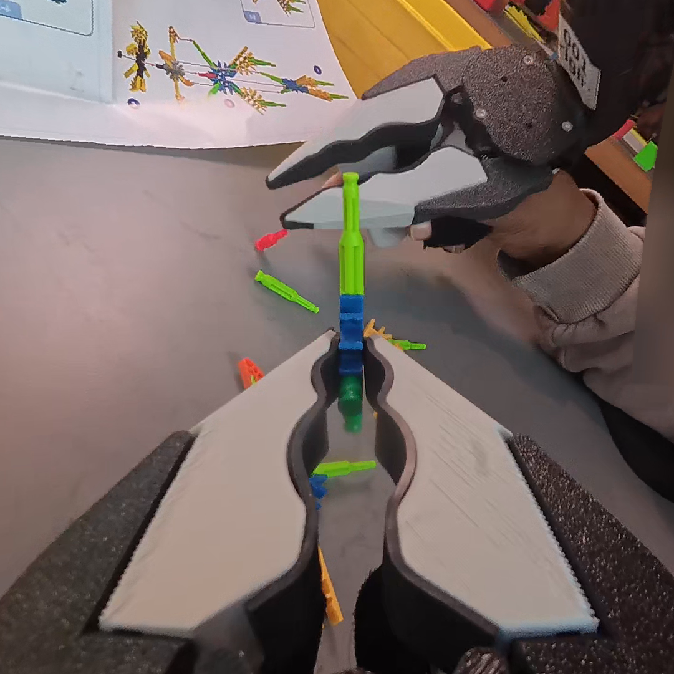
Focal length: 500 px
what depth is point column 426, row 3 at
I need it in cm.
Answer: It's 59.1 cm away.
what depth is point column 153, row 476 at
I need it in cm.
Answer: It's 8.5 cm away.
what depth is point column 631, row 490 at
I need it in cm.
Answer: It's 34.9 cm away.
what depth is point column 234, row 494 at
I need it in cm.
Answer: It's 8.2 cm away.
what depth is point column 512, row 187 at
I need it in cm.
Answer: It's 25.6 cm away.
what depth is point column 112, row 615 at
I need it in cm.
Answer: It's 6.3 cm away.
